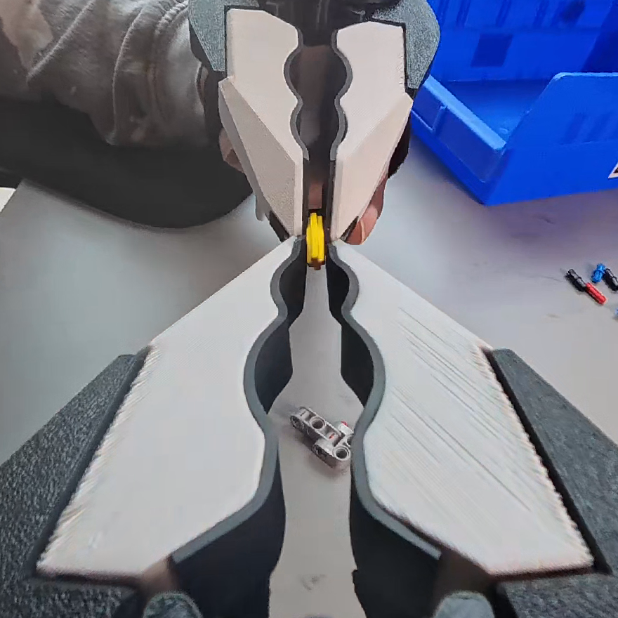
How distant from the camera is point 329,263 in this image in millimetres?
127

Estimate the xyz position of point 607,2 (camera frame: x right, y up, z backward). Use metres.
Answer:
(0.297, 0.302, -0.548)

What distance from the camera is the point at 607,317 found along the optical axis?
335 mm

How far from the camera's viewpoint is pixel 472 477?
0.07 meters

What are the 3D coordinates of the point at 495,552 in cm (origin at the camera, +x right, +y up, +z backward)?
(2.2, -2.8, -6.5)

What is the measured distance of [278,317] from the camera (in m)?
0.10

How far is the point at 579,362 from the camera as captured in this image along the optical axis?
304 mm

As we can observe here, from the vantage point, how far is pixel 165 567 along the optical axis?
0.07 m

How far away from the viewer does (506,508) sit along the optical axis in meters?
0.07

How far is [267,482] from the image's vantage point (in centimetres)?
7.4

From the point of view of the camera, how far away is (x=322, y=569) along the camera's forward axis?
0.21 meters
